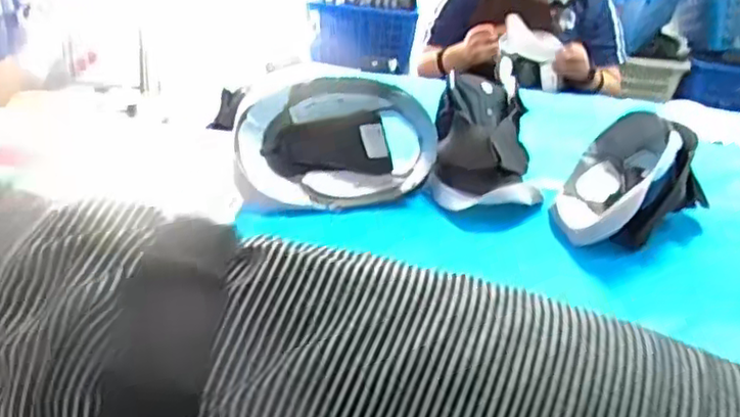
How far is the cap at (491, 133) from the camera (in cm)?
94.2
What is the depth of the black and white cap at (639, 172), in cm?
87.8
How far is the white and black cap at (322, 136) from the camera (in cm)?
90.9
